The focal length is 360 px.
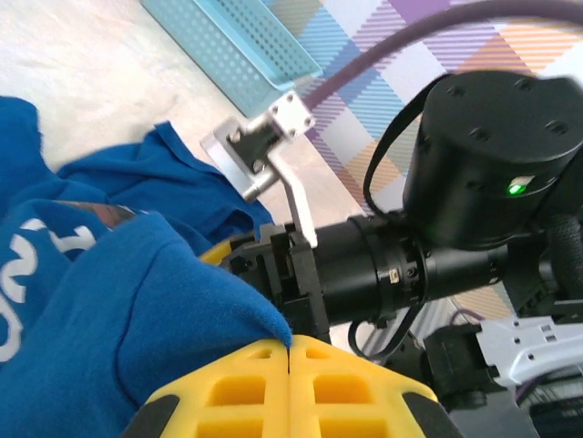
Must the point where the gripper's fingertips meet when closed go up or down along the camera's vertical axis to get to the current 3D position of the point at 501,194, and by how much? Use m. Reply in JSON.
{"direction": "up", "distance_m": 0.045}

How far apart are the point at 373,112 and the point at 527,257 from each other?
0.572m

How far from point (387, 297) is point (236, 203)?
326mm

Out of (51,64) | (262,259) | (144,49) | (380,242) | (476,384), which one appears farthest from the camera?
(144,49)

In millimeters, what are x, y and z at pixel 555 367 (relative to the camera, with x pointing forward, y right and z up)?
(355, 270, -147)

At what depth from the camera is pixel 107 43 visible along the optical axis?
0.501m

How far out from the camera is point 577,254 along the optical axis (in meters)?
0.158

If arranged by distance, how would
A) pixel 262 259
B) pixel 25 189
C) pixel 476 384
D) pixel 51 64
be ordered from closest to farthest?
pixel 262 259 < pixel 25 189 < pixel 476 384 < pixel 51 64

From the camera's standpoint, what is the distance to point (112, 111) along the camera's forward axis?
0.444 metres

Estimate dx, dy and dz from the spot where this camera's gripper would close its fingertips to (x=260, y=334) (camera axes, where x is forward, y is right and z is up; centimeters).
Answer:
(0.0, -0.8, 0.5)

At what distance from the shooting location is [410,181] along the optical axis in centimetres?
16.2

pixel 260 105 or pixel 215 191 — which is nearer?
pixel 215 191

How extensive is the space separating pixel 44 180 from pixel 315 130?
0.561 m

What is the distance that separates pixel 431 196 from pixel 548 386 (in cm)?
73.7

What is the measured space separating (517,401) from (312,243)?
74.5 cm

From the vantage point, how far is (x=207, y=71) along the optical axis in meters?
0.602

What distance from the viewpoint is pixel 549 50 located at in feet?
1.747

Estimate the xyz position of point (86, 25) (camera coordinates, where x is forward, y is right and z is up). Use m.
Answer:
(0.497, -0.280, 0.273)

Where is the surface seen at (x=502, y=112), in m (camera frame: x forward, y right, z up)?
(0.134, 0.082, 0.041)

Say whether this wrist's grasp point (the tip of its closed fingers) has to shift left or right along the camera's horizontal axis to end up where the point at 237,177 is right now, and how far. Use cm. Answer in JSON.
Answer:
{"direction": "left", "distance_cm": 2.5}

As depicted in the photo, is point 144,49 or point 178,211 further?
point 144,49

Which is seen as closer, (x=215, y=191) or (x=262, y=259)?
(x=262, y=259)

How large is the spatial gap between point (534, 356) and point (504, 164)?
0.335 meters

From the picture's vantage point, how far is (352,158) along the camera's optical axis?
29.79 inches

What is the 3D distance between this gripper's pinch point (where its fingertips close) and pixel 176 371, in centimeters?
3.5

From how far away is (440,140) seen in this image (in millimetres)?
132

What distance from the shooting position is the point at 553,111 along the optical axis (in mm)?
132
